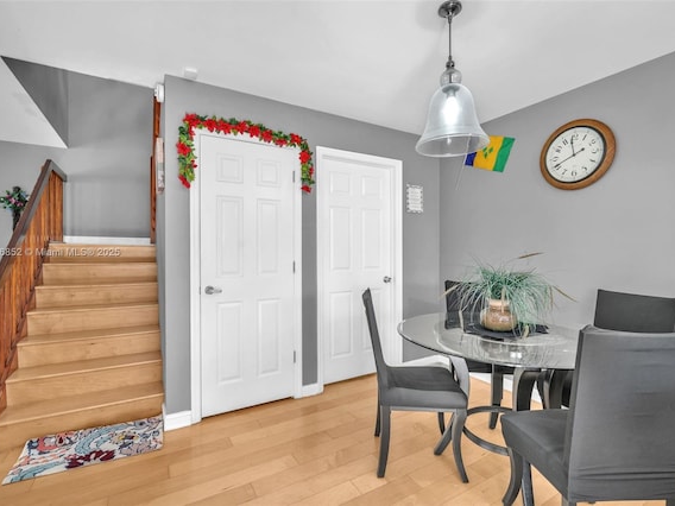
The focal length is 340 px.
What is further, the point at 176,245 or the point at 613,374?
the point at 176,245

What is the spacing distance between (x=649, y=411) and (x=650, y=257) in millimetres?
1568

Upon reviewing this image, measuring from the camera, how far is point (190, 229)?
2454mm

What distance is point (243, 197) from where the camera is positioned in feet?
8.64

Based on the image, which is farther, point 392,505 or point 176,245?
point 176,245

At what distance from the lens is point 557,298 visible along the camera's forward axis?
2631 millimetres

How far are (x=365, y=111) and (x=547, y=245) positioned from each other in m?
1.89

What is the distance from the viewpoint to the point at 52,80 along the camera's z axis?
3653 mm

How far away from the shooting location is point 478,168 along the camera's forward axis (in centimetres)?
323

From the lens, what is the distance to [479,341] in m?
1.81

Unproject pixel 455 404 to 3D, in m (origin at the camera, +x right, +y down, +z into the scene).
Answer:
(0.62, 0.79, 1.76)

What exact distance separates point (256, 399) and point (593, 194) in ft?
9.75

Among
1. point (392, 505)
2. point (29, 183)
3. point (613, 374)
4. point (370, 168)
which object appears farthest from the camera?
point (29, 183)

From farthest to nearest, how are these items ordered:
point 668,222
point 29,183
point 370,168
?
point 29,183 → point 370,168 → point 668,222

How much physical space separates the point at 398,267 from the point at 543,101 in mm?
1864

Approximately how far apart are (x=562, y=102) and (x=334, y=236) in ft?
6.91

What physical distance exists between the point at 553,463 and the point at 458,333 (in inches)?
33.1

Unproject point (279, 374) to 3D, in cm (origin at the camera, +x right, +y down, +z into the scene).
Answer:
(-46, 99, 280)

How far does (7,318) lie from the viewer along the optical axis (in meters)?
2.40

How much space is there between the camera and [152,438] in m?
2.24

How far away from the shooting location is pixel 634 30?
185 cm

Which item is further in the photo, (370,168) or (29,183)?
(29,183)

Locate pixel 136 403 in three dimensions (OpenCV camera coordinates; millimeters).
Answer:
(-1405, 1052, 2433)
